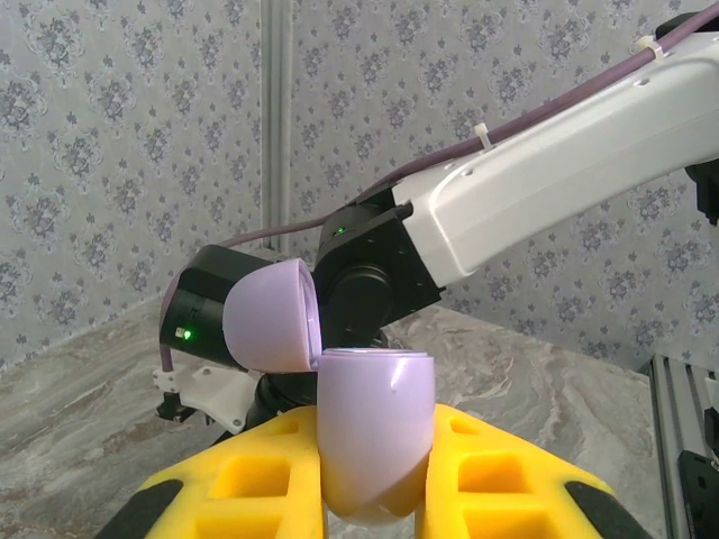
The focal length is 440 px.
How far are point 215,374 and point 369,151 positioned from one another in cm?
59.5

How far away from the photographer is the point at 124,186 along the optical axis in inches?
24.52

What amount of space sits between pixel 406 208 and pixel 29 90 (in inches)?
19.59

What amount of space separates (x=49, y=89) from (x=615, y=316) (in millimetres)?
838

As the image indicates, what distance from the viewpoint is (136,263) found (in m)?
0.679

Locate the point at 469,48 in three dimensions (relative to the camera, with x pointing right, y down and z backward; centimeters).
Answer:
(17.2, -33.9, -67.2)

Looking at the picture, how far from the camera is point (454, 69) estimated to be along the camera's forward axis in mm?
691

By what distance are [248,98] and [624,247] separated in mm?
674

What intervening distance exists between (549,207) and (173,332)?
0.723 ft

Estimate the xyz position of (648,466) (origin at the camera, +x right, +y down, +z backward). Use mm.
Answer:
(324, 218, -484)

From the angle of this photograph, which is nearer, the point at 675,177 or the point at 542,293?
the point at 675,177

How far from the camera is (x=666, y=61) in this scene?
19.6 cm

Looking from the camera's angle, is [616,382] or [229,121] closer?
[616,382]

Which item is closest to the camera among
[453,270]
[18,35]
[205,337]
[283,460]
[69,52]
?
[283,460]

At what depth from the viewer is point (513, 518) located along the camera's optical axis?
57mm

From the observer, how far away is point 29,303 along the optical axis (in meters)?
0.550

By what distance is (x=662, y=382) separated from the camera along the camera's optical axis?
0.624 metres

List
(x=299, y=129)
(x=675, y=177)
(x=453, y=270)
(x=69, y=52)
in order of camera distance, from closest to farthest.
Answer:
(x=453, y=270) < (x=69, y=52) < (x=675, y=177) < (x=299, y=129)

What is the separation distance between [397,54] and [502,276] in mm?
415

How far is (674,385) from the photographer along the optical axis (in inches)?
24.31

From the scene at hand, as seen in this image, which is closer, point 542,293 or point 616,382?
point 616,382

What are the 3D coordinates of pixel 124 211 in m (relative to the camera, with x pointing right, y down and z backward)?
(-0.338, -0.084, -0.634)

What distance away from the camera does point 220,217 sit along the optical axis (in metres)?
0.819
